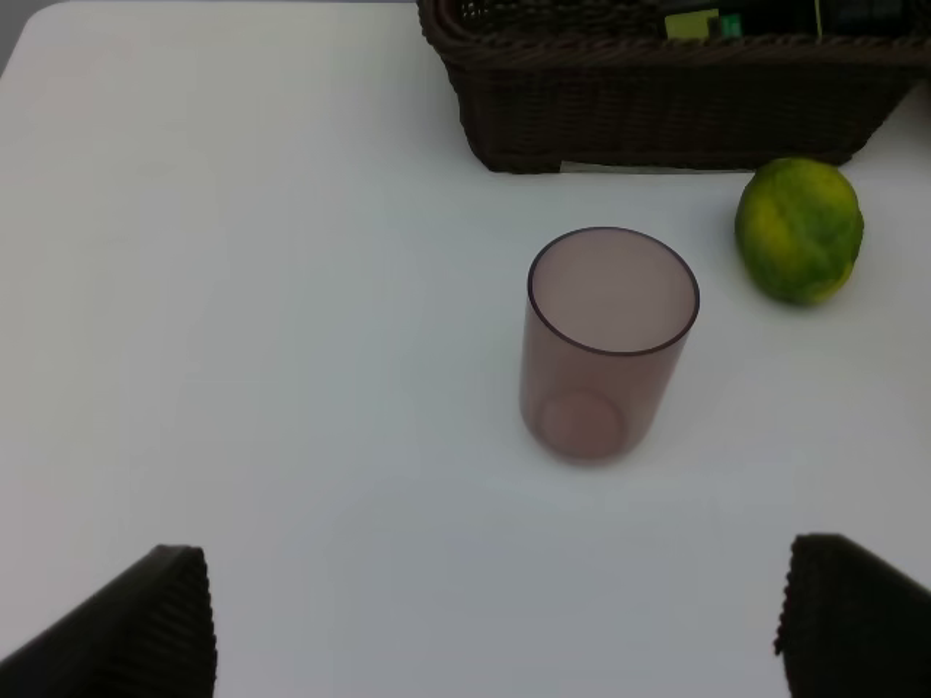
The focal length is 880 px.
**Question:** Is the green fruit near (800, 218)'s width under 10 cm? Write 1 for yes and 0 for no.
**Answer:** 1

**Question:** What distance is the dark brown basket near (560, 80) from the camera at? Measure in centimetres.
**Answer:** approximately 46.0 cm

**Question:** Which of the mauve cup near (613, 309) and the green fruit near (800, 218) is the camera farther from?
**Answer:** the green fruit

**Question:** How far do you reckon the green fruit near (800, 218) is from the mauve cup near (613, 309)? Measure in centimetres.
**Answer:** approximately 12.6 cm

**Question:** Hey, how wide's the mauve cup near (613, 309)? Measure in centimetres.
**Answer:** approximately 6.2 cm

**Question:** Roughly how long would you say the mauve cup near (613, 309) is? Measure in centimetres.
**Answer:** approximately 10.4 cm

